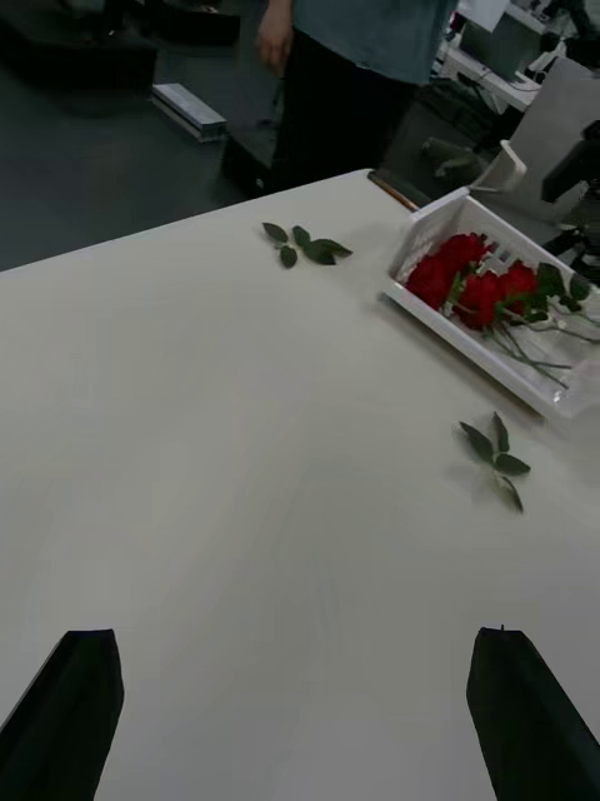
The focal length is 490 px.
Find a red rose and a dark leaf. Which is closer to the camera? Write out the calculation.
Red rose: pixel (480, 295), depth ≈ 72.3 cm
Dark leaf: pixel (480, 443), depth ≈ 61.2 cm
Comparison: 61.2 < 72.3
Answer: dark leaf
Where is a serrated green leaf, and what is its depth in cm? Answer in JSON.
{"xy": [500, 432], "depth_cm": 64.8}
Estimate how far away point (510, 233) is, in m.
0.83
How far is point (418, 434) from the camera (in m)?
0.59
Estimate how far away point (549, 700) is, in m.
0.09
